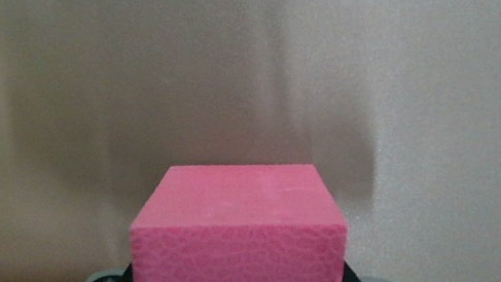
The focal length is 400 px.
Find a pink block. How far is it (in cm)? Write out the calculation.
Pixel: (238, 246)
Opposite edges: (133, 259), (343, 259)
Apparent size = 343 - 133 = 210 px
True size ≈ 5.6 cm
Distance = focal length * true size / apparent size = 400 * 5.6 / 210 = 10.7 cm
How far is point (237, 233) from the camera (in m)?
0.105
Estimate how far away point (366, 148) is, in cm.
16.6
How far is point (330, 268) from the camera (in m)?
0.109
